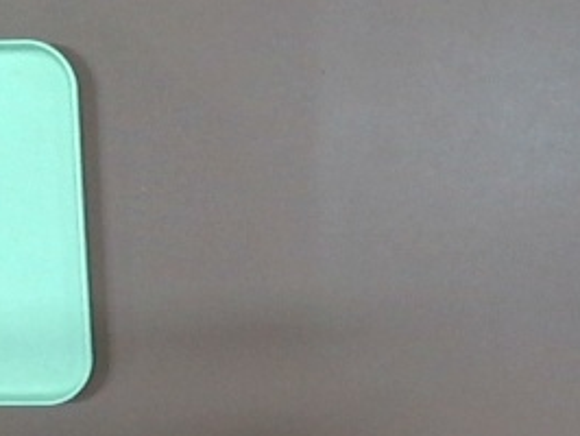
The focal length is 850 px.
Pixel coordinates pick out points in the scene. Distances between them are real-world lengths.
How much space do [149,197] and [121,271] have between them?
0.195 feet

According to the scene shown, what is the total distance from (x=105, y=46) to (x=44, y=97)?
0.188ft

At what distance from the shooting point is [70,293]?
2.121ft

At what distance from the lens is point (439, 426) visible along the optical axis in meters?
0.615

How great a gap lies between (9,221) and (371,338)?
11.08 inches

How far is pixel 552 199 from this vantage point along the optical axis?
0.600 metres

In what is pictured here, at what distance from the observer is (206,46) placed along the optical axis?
2.074ft

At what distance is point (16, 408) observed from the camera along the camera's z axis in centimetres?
66.0

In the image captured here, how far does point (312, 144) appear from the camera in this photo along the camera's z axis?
62.3 centimetres

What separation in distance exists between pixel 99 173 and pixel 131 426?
0.192m

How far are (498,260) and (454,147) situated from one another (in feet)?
0.289

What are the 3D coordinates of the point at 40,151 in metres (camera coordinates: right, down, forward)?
(-0.180, -0.046, 0.647)

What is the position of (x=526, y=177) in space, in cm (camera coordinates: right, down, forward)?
(17.1, -2.9, 60.2)

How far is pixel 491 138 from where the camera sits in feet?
1.986

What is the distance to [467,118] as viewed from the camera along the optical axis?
1.993 feet

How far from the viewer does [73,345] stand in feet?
2.122

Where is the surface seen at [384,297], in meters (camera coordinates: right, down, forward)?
(0.071, 0.059, 0.619)

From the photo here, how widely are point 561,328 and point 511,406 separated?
0.228ft
